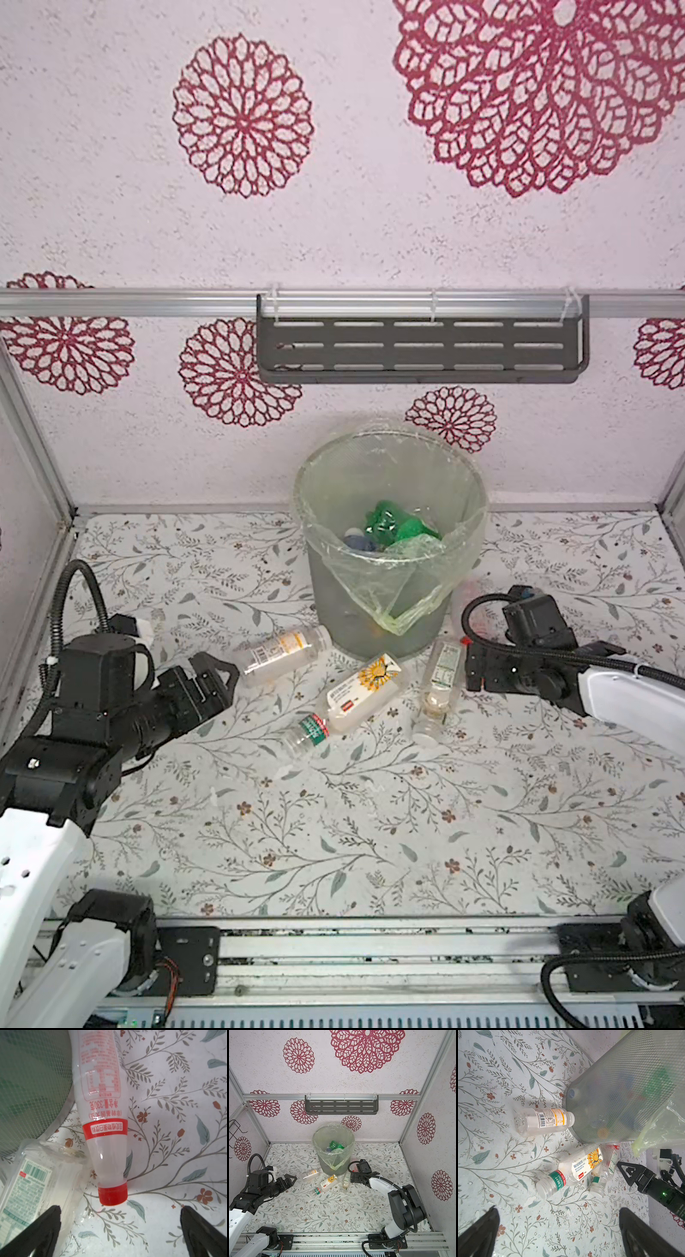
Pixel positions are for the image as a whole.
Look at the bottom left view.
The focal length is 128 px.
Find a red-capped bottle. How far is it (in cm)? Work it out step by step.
Location: (104, 1128)
Edge pixels: (80, 1119), (127, 1113)
Size in the image = √((127 − 80)² + (1119 − 1113)²) = 47 px
Physical size ≈ 4.5 cm
Depth = focal length × physical size ÷ size in the image = 128 × 4.5 ÷ 47 = 12.3 cm
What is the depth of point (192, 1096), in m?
0.151
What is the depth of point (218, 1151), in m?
0.140
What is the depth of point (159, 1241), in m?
0.137
